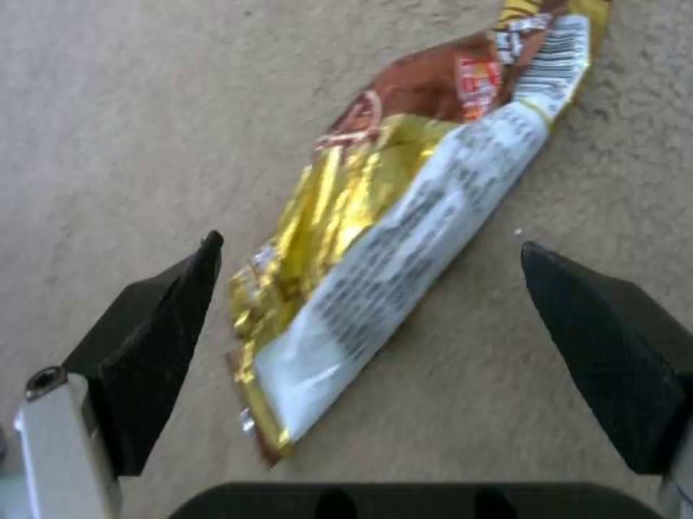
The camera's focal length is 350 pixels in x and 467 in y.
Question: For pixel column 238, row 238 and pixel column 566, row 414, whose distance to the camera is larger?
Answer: pixel column 238, row 238

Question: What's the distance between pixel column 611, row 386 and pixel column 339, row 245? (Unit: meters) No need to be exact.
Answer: 0.09 meters

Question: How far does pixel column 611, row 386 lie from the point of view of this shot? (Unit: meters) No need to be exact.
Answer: 0.08 meters

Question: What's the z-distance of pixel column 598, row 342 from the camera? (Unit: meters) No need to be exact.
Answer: 0.09 meters

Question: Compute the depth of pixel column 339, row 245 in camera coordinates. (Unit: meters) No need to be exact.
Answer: 0.13 meters

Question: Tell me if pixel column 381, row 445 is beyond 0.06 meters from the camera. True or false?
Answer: true

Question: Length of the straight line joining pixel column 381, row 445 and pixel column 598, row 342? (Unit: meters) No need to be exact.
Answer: 0.08 meters

